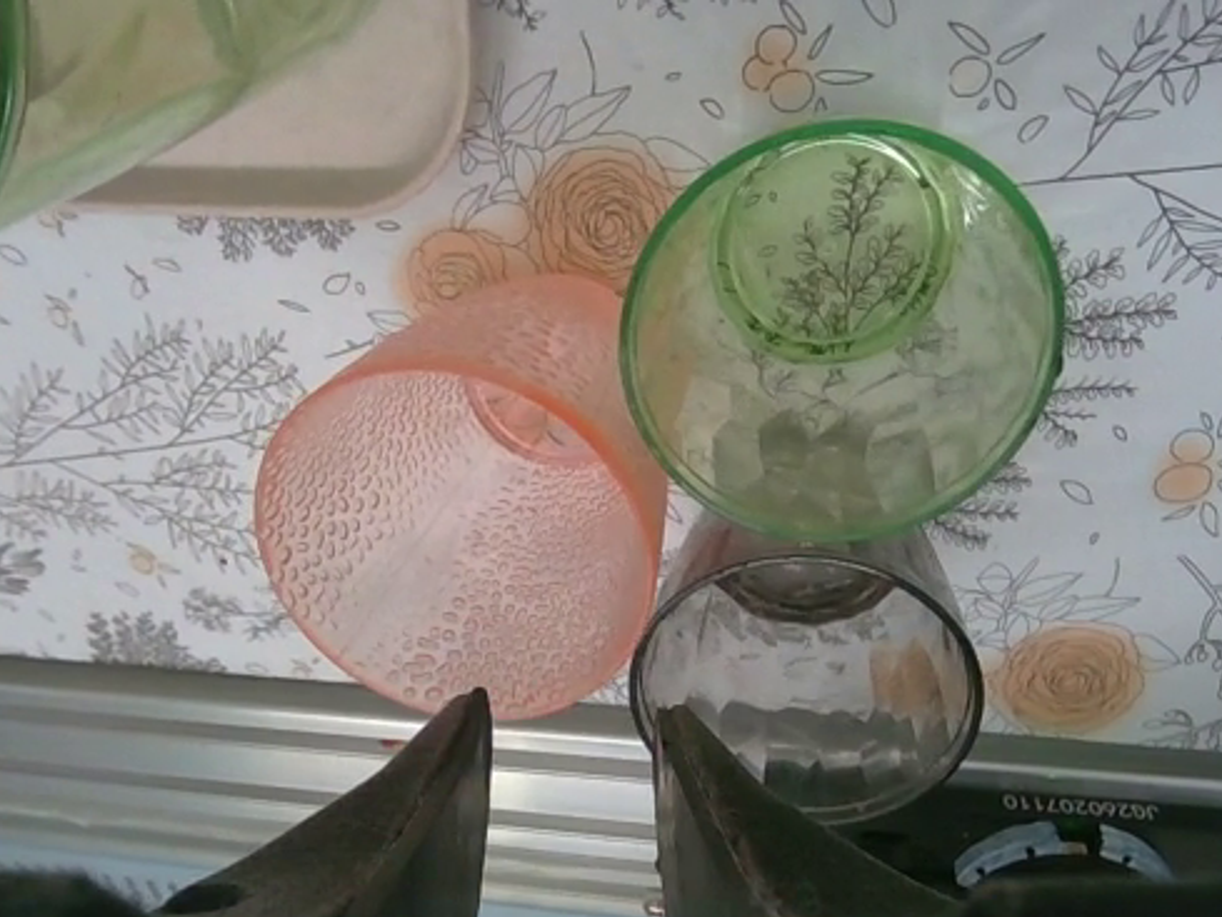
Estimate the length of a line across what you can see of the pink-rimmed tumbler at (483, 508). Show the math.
Real size ~ 7.8 cm
Edge pixels: (265, 565), (655, 464)
Size in the image = sqrt((655 - 265)**2 + (565 - 464)**2) = 403 px
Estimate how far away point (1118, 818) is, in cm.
30.0
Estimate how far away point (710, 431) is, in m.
0.203
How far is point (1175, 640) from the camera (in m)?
0.268
